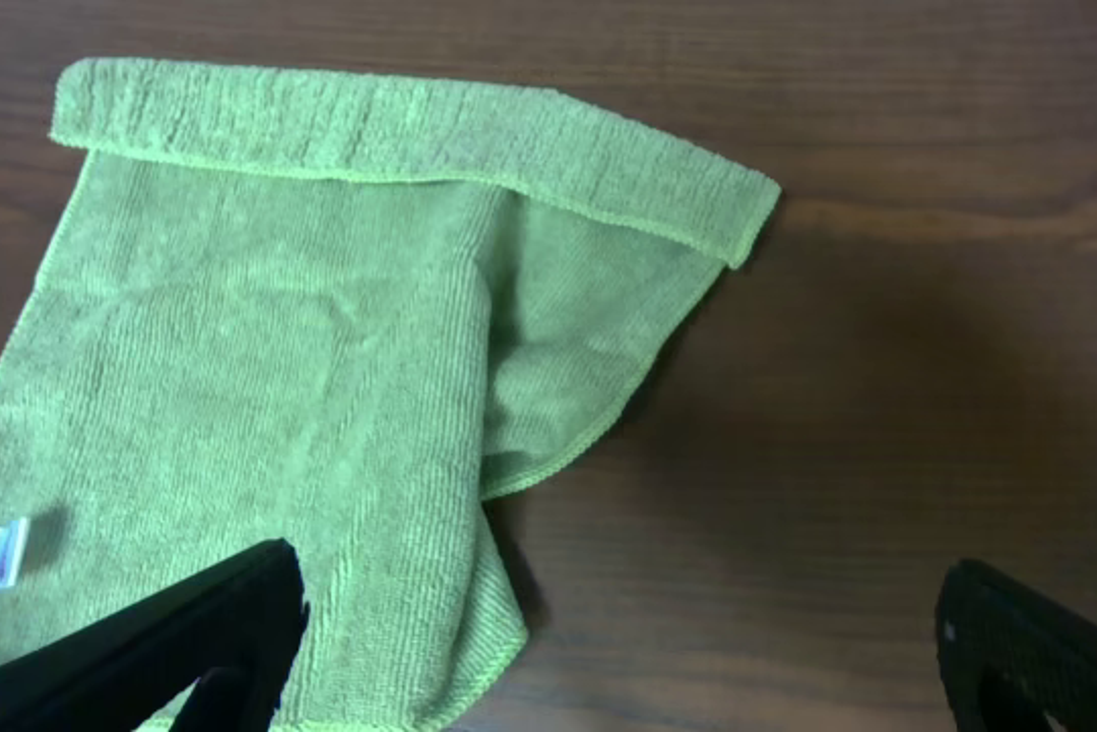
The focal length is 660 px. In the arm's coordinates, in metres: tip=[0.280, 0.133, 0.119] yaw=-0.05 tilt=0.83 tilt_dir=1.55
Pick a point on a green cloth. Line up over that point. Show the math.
Green cloth: pixel (376, 273)
Spot straight below the gripper: (633, 625)
Gap right in the picture ≈ -0.099 m
Gap up in the picture ≈ 0.126 m
Picture right, in the arm's axes = (cos(yaw), sin(yaw)) = (cos(-0.05), sin(-0.05)) = (0.999, -0.050)
Picture up, in the arm's axes = (-sin(yaw), cos(yaw)) = (0.050, 0.999)
Move = gap right * picture right + gap up * picture up = -0.099 * (0.999, -0.050) + 0.126 * (0.050, 0.999) = (-0.093, 0.131) m
Target = tip + move = (0.280, 0.133) + (-0.093, 0.131) = (0.187, 0.264) m
Length of the move = sqrt((-0.093)^2 + 0.131^2) = 0.161 m
Lined up already (within 0.02 m)? 0.161 >= 0.02, so no
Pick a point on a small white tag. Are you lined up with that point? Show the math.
Small white tag: pixel (7, 556)
Spot straight below the gripper: (633, 625)
Gap right in the picture ≈ -0.211 m
Gap up in the picture ≈ 0.020 m
Picture right, in the arm's axes = (cos(yaw), sin(yaw)) = (cos(-0.05), sin(-0.05)) = (0.999, -0.050)
Picture up, in the arm's axes = (-sin(yaw), cos(yaw)) = (0.050, 0.999)
Move = gap right * picture right + gap up * picture up = -0.211 * (0.999, -0.050) + 0.020 * (0.050, 0.999) = (-0.210, 0.031) m
Target = tip + move = (0.280, 0.133) + (-0.210, 0.031) = (0.070, 0.164) m
Length of the move = sqrt((-0.210)^2 + 0.031^2) = 0.212 m
Lined up (within 0.02 m)? 0.212 >= 0.02, so no
